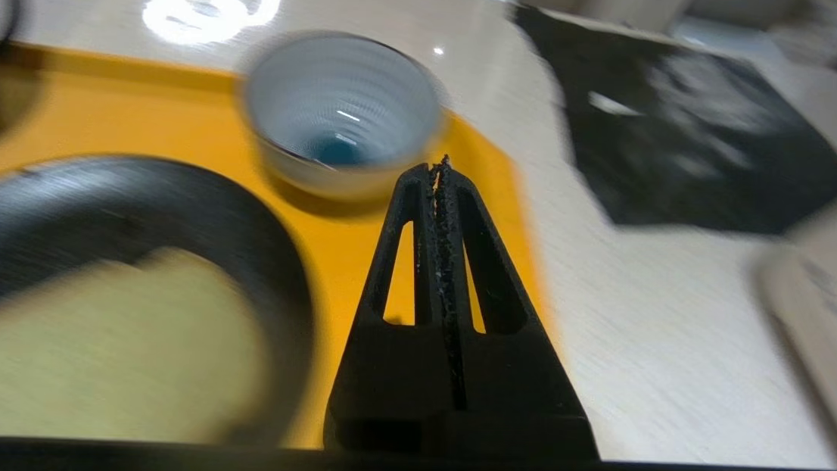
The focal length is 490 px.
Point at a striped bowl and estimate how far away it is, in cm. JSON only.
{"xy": [343, 110], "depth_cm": 31.6}
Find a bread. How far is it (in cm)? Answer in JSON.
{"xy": [88, 342], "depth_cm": 20.1}
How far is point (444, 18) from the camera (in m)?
0.458
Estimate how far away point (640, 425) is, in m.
0.251
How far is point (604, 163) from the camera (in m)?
0.372
